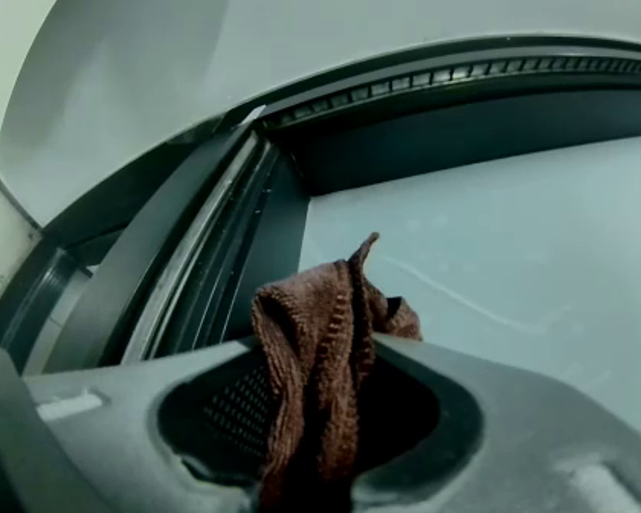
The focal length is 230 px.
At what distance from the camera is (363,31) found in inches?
6.22

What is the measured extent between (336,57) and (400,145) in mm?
123

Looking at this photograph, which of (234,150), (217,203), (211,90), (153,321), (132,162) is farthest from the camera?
(132,162)

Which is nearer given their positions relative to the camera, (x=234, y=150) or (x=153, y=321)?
(x=153, y=321)

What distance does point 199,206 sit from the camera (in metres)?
0.107

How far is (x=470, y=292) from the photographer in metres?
0.118

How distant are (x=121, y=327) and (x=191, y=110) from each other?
28.7 centimetres

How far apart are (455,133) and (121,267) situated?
9.93 inches

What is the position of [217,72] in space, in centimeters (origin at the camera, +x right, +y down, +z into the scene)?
(-12.3, -20.8, 20.1)

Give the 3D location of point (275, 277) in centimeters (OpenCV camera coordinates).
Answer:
(-2.7, 1.3, 13.9)

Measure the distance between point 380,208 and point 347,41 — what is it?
0.574 ft

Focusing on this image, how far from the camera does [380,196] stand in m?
0.188

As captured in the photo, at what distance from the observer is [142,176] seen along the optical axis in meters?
0.284

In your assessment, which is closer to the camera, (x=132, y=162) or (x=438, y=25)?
(x=438, y=25)

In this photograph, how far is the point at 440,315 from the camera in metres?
0.118

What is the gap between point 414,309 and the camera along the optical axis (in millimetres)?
126

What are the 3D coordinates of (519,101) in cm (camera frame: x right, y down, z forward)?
(16.3, -11.6, 12.3)

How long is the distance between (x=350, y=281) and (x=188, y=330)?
0.219 feet

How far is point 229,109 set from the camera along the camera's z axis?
21.2 centimetres

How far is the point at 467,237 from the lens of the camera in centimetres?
13.8

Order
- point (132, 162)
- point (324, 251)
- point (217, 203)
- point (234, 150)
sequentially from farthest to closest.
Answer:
point (132, 162) > point (324, 251) > point (234, 150) > point (217, 203)

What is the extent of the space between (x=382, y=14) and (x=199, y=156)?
0.752ft

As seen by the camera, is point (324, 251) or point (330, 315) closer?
point (330, 315)
